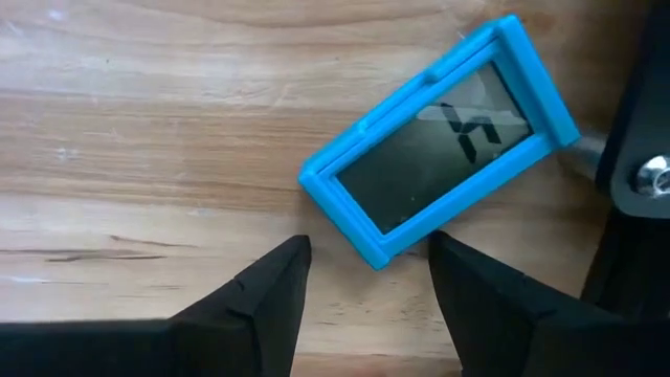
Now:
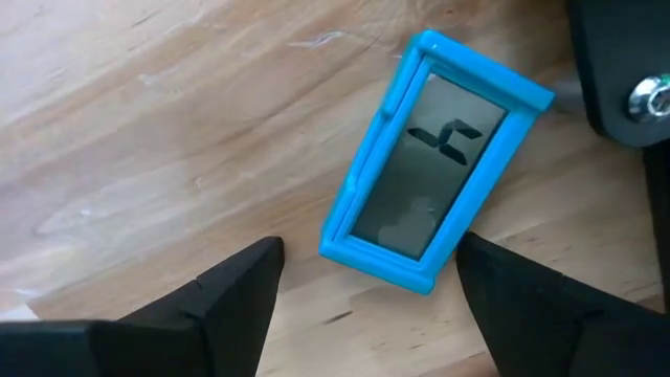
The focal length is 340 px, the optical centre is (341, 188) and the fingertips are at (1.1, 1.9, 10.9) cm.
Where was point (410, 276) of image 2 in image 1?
[370, 245]
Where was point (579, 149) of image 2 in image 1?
[556, 204]
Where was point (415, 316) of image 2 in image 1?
[343, 293]
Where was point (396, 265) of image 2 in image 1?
[362, 227]
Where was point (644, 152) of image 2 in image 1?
[603, 233]
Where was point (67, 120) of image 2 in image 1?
out of view
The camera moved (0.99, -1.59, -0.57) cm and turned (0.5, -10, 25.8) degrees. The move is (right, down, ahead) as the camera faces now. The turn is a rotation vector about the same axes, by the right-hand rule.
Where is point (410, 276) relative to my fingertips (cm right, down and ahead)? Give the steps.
Same point in image 1: (370, 245)
Lens distortion: small
Without the rotation = (370, 245) rotated by (-0.5, 10, -25.8) degrees = (453, 218)
Disparity in y = 218 − 276 = -58 px
Pixels from centre = 218 − 188 = 30 px
Depth = (focal length × move down − pixels from centre × move ahead) ÷ disparity = (340 × (-1.59) − 30 × (-0.57)) ÷ (-58) = (-540.6 − (-17.1)) ÷ (-58) = -523.5 ÷ (-58) = 9.0 cm
Right of the camera = (x − centre x) × depth ÷ focal length = (410 − 341) × 9.0 ÷ 340 = 1.8 cm
Down from the camera = (y − centre y) × depth ÷ focal length = (276 − 188) × 9.0 ÷ 340 = 2.3 cm
Offset = (right, down, depth) − fingertips = (1.8, 2.3, 9.0) − (1.1, 1.9, 10.9) = (0.7, 0.4, -1.9) cm
Would the fingertips close on that exact spot? yes
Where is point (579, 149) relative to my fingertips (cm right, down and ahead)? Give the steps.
Same point in image 1: (556, 204)
Lens distortion: small
Without the rotation = (556, 204) rotated by (-0.5, 10, -25.8) degrees = (632, 87)
Disparity in y = 87 − 149 = -62 px
Pixels from centre = 87 − 188 = -101 px
Depth = (focal length × move down − pixels from centre × move ahead) ÷ disparity = (340 × (-1.59) − (-101) × (-0.57)) ÷ (-62) = (-540.6 − 57.57) ÷ (-62) = -598.17 ÷ (-62) = 9.6 cm
Right of the camera = (x − centre x) × depth ÷ focal length = (579 − 341) × 9.6 ÷ 340 = 6.7 cm
Down from the camera = (y − centre y) × depth ÷ focal length = (149 − 188) × 9.6 ÷ 340 = -1.1 cm
Offset = (right, down, depth) − fingertips = (6.7, -1.1, 9.6) − (1.1, 1.9, 10.9) = (5.6, -3.0, -1.3) cm
Would the fingertips close on that exact spot? no
